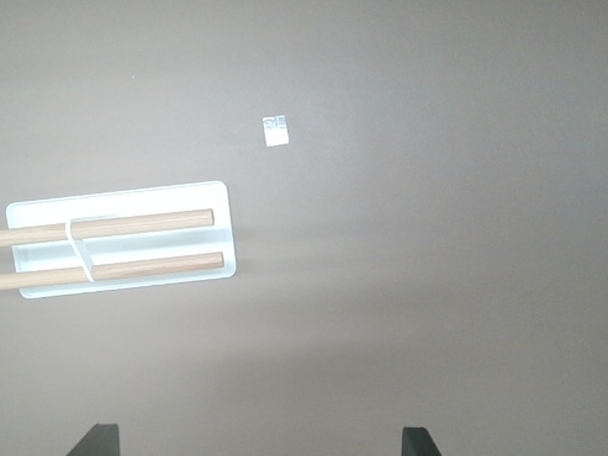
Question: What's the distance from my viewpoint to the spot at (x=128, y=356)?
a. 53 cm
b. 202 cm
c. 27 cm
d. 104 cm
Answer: a. 53 cm

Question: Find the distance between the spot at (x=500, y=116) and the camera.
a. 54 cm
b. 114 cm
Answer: a. 54 cm

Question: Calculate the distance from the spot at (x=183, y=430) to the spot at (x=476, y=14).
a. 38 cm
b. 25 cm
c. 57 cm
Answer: c. 57 cm

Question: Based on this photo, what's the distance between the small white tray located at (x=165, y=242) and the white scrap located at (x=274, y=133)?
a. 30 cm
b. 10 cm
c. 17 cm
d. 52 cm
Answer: c. 17 cm

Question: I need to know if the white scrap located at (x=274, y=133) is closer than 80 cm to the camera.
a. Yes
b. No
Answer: a. Yes

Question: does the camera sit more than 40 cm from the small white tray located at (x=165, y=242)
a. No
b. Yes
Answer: b. Yes

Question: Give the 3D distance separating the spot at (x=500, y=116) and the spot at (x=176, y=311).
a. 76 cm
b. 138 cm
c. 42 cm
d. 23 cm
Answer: c. 42 cm

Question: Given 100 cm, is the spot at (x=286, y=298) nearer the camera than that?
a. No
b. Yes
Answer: b. Yes

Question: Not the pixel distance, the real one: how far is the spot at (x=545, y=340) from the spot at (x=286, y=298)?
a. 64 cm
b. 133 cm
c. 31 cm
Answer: c. 31 cm

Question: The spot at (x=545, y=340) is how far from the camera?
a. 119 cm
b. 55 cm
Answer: b. 55 cm

